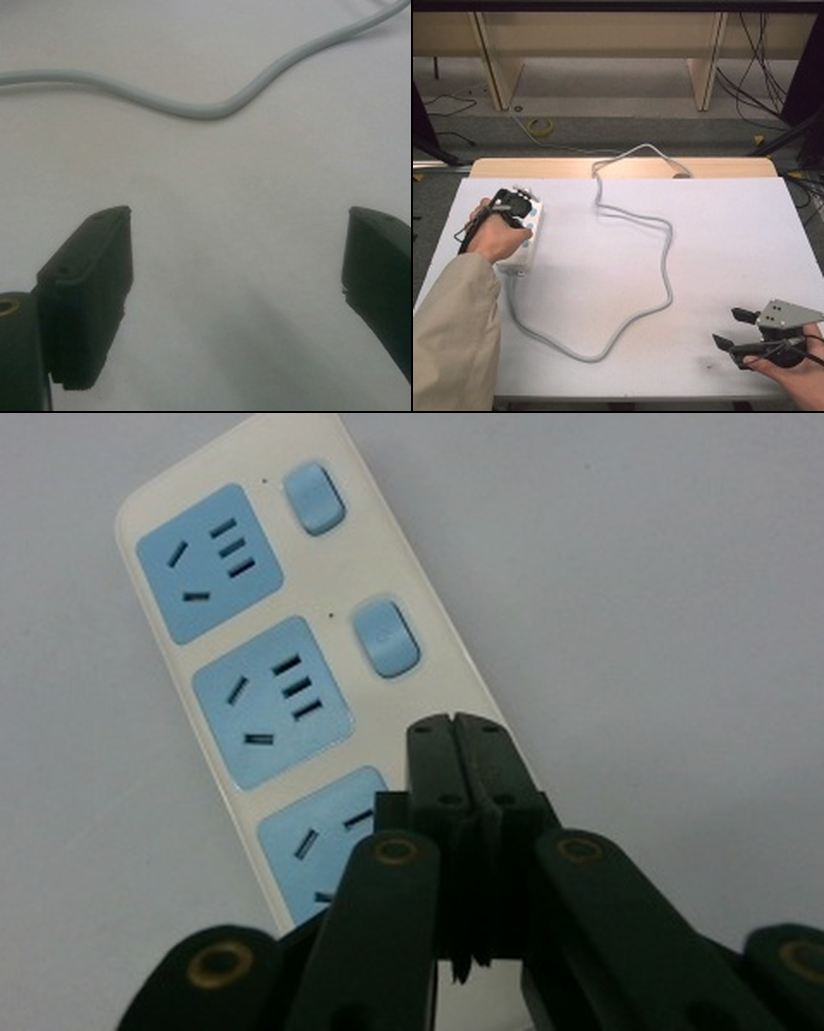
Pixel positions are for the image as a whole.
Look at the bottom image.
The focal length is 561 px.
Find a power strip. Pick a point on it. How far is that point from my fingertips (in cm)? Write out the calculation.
Where the fingertips would meet: at (455, 759), depth ≈ 11.4 cm
Power strip: at (286, 645), depth ≈ 14.0 cm
Ahead = object depth - fingertip depth = 14.0 - 11.4 = 2.6 cm
Right of the fingertips ≈ -4.0 cm
Down from the fingertips ≈ -2.7 cm
Straight-line distance = √(ahead² + right² + down²) = √(2.6² + (-4.0)² + (-2.7)²) = 5.5 cm
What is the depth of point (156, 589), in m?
0.149
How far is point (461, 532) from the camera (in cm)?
16.5
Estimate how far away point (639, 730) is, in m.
0.149
